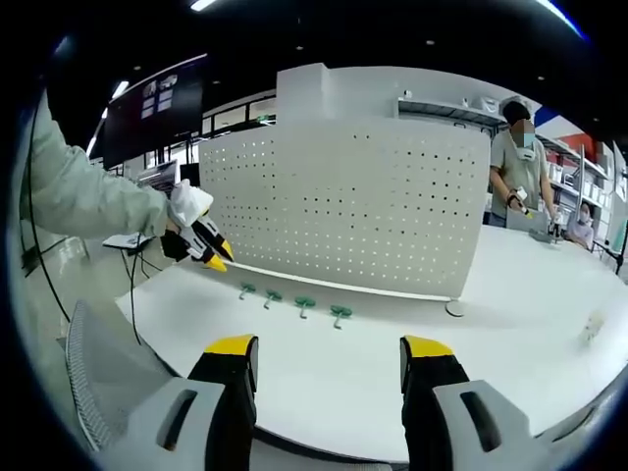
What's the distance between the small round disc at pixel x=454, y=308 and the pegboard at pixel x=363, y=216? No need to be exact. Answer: 289 millimeters
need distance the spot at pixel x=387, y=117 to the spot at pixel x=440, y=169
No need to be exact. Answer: 2627 millimeters
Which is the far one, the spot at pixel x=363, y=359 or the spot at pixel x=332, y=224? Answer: The spot at pixel x=332, y=224
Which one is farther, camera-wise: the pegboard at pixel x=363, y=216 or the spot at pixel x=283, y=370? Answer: The pegboard at pixel x=363, y=216
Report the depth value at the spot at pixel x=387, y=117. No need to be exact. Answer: 2355 millimeters
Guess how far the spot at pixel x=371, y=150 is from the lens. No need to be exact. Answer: 351 millimeters
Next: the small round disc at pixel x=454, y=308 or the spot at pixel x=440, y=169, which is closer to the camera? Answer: The spot at pixel x=440, y=169
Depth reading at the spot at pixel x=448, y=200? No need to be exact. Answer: 337 millimeters
